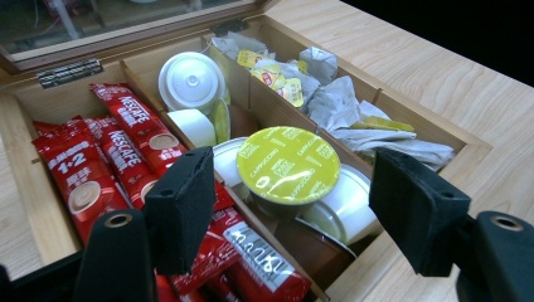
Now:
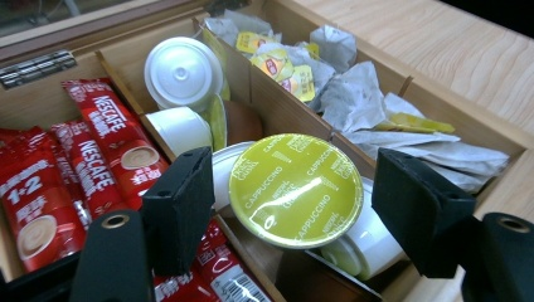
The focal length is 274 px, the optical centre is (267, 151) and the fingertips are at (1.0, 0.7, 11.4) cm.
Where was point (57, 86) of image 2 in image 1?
[85, 88]
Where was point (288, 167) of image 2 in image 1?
[283, 149]
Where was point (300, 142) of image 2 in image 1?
[292, 133]
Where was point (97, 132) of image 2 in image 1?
[126, 123]
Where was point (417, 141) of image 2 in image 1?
[384, 136]
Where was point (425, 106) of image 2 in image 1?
[391, 111]
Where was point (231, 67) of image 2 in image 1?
[232, 78]
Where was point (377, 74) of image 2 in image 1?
[353, 86]
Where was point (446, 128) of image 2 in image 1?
[407, 128]
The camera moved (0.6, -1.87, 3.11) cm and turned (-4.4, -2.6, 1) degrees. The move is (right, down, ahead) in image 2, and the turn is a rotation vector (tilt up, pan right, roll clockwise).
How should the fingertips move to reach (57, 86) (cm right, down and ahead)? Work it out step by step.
Same point in image 1: (85, 88)
Lens distortion: small
Corrected for the turn = (85, 88) rotated by (4.4, 2.6, -1) degrees = (98, 71)
Shift in x = 98 - 57 = 41 px
Pixels from centre = 98 - 267 = -169 px
Depth = (focal length * move right - pixels from centre * move ahead) / shift = (274 * 0.6 - (-169) * 3.11) / 41 = (164.4 - (-525.59)) / 41 = 689.99 / 41 = 16.8 cm
Right of the camera = (x - centre x) * depth / focal length = (57 - 267) * 16.8 / 274 = -12.9 cm
Down from the camera = (y - centre y) * depth / focal length = (86 - 151) * 16.8 / 274 = -4.0 cm
Offset = (right, down, depth) - fingertips = (-12.9, -4.0, 16.8) - (1.0, 0.7, 11.4) = (-13.9, -4.7, 5.4) cm
Between the fingers? no
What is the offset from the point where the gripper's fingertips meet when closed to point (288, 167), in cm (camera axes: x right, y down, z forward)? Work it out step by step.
Same point in image 1: (283, 149)
Lens distortion: small
Corrected for the turn = (283, 149) rotated by (4.4, 2.6, -1) degrees = (295, 127)
Shift in y = 127 - 167 = -40 px
Pixels from centre = 127 - 151 = -24 px
Depth = (focal length * move down - pixels from centre * move ahead) / shift = (274 * (-1.87) - (-24) * 3.11) / (-40) = (-512.38 - (-74.64)) / (-40) = -437.74 / (-40) = 10.9 cm
Right of the camera = (x - centre x) * depth / focal length = (288 - 267) * 10.9 / 274 = 0.8 cm
Down from the camera = (y - centre y) * depth / focal length = (167 - 151) * 10.9 / 274 = 0.6 cm
Offset = (right, down, depth) - fingertips = (0.8, 0.6, 10.9) - (1.0, 0.7, 11.4) = (-0.2, -0.1, -0.5) cm
Between the fingers? yes
